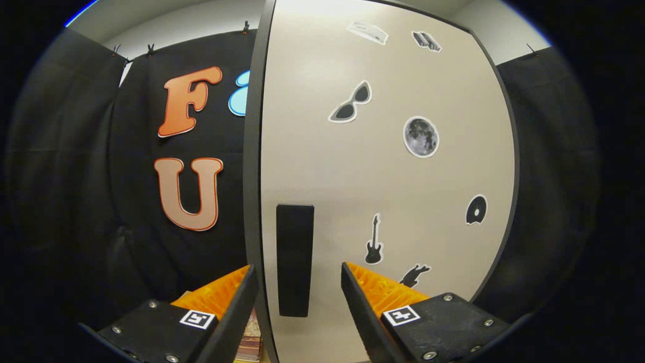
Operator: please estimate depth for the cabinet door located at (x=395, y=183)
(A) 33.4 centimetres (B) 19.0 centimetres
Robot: (B)
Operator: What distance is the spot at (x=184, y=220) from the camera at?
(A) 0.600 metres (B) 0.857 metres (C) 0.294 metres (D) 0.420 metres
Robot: (A)
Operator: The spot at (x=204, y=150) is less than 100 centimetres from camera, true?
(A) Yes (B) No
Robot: (A)
